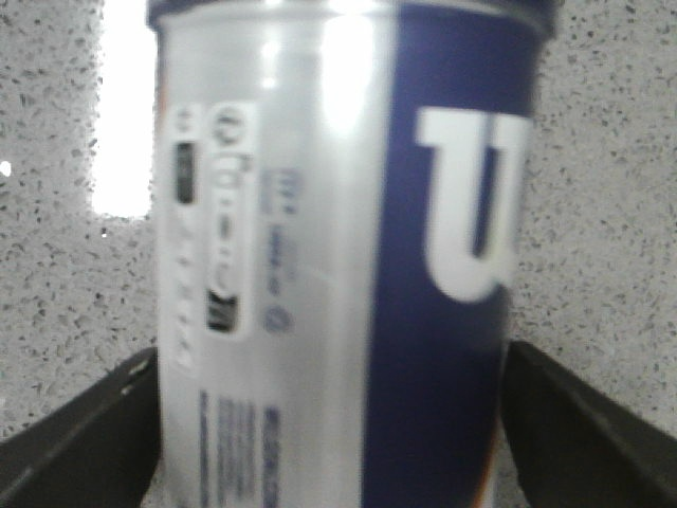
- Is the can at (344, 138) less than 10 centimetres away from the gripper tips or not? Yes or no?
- Yes
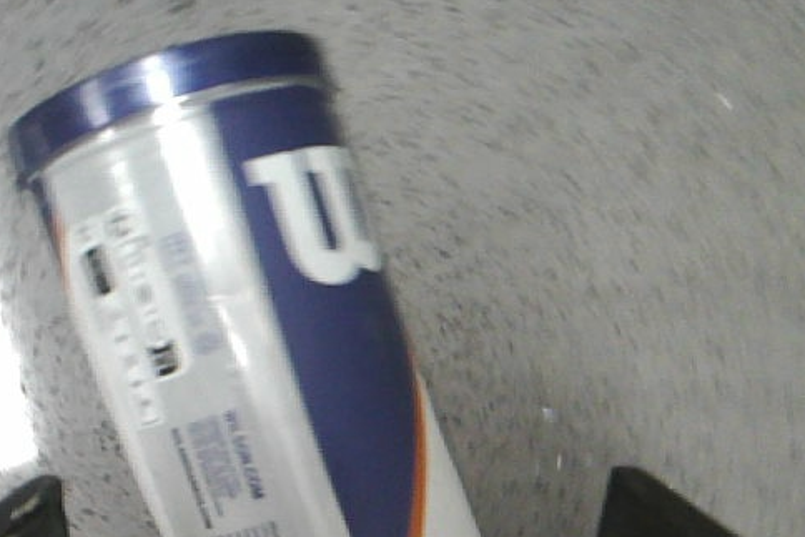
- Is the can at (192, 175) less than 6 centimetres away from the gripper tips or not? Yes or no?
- No
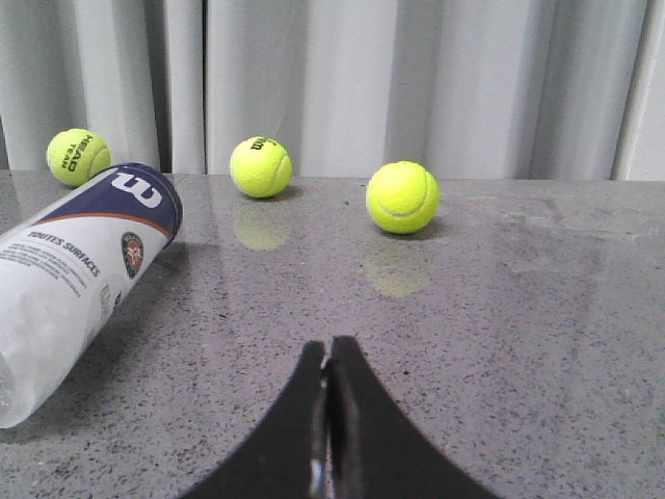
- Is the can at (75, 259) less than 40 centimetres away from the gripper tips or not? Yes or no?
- Yes
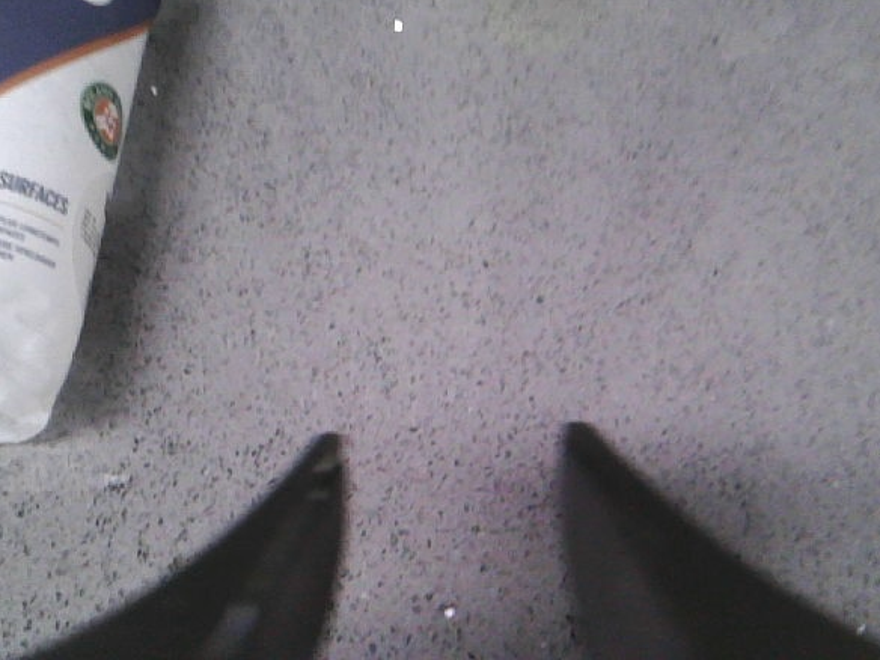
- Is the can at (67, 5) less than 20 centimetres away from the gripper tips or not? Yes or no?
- No
